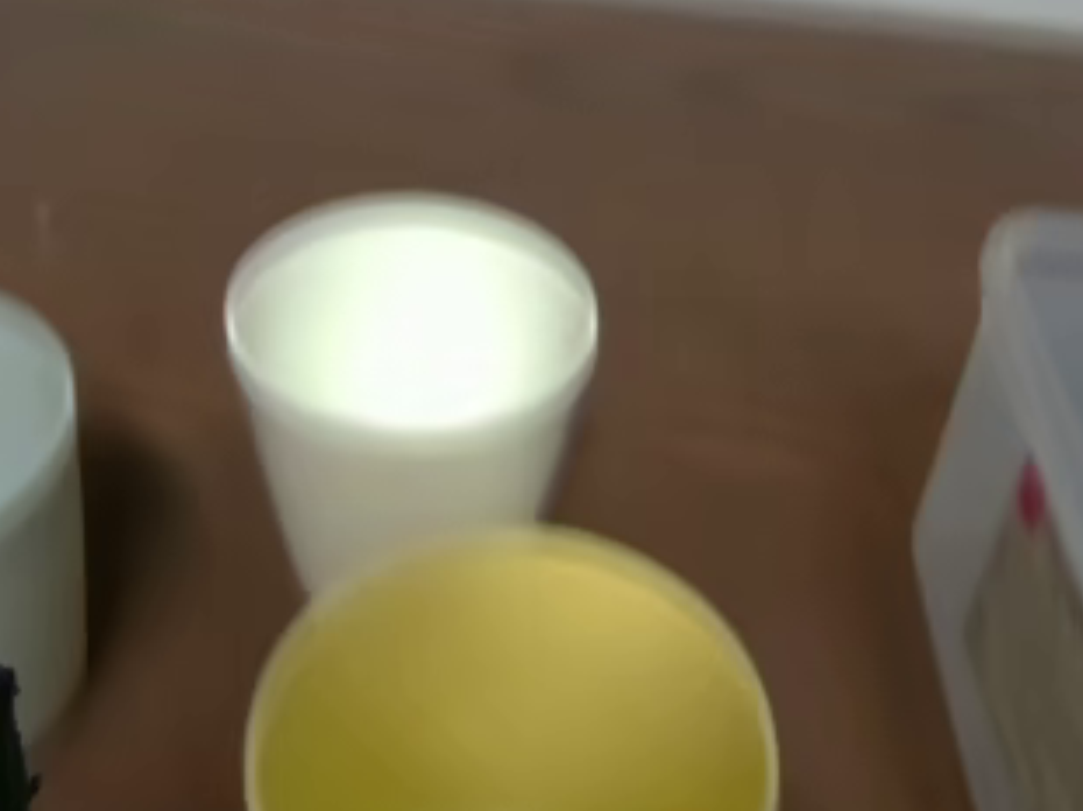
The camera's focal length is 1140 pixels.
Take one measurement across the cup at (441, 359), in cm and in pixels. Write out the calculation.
True size ≈ 7.8 cm
Endpoints: (254, 417), (595, 313)
Apparent size = √((595 − 254)² + (417 − 313)²) = 357 px
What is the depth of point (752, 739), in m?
0.18
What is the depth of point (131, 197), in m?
0.41
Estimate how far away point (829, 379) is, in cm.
36.4
